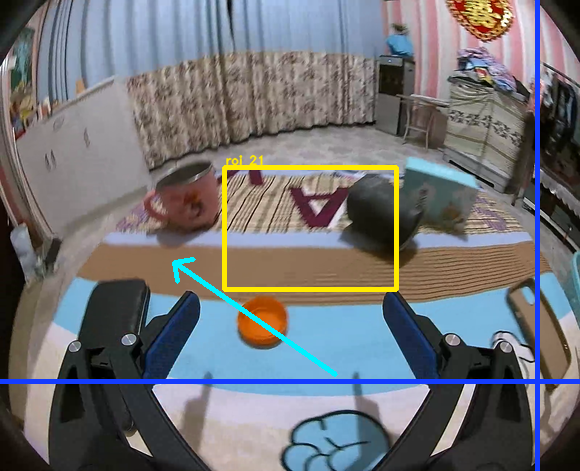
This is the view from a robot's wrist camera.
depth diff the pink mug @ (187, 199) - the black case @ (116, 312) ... 0.080 metres
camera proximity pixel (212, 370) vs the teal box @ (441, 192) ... pixel (212, 370)
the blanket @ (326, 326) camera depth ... 0.166 metres
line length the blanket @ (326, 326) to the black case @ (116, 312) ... 0.193 metres
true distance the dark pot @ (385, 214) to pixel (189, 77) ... 2.127 metres
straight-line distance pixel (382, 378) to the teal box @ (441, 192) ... 0.229 metres
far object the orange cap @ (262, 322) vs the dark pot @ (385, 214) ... the dark pot
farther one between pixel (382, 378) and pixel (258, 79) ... pixel (258, 79)
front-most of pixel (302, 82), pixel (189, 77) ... pixel (189, 77)
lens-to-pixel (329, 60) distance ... 1.974 metres
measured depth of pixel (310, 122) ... 2.382 metres
